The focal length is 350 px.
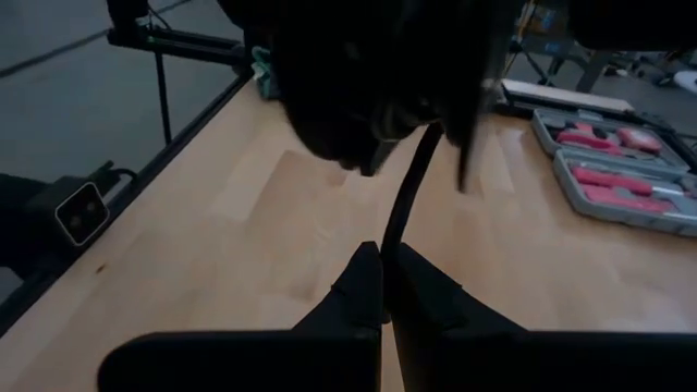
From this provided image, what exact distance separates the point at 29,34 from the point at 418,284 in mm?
3517

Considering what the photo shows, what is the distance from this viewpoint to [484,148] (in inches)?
20.34

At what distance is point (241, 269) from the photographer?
316 mm

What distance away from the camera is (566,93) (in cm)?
71.9

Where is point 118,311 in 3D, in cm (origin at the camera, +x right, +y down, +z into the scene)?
(-18.0, 8.8, 27.1)

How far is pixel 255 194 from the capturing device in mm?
394

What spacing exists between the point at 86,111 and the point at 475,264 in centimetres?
221.1

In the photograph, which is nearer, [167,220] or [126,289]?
[126,289]

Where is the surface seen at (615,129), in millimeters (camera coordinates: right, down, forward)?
(447, -117, 596)

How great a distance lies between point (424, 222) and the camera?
0.392 meters

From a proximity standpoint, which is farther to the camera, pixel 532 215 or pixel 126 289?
pixel 532 215

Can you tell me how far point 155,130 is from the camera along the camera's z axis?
179.8 cm

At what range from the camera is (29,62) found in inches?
85.95

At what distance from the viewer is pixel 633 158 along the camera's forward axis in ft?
1.712

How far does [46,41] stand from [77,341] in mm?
3126

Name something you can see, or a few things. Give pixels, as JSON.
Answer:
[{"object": "strand", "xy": [405, 207]}]

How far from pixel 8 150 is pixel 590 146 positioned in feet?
6.994

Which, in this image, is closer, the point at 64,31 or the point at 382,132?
the point at 382,132
